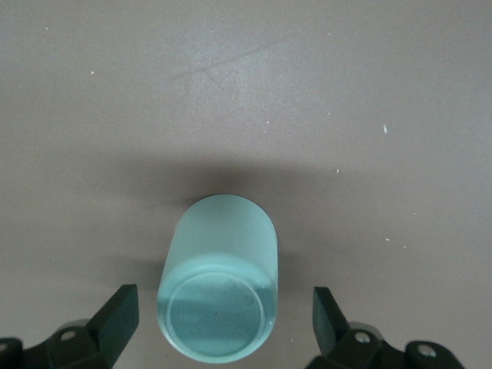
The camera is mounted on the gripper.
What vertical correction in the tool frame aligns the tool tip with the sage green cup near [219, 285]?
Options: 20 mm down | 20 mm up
20 mm up
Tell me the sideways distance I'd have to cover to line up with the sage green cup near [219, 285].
2 mm left
